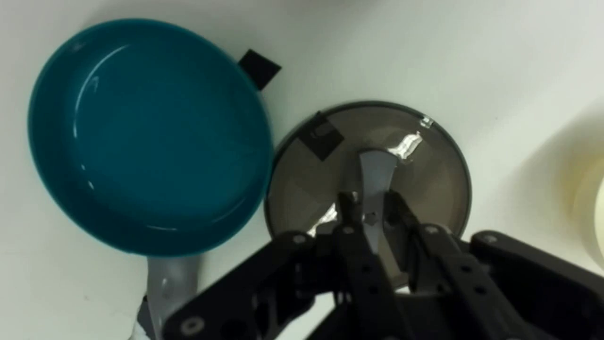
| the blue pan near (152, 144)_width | 121 mm |
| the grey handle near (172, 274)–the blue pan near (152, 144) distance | 76 mm |
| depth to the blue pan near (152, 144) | 184 mm |
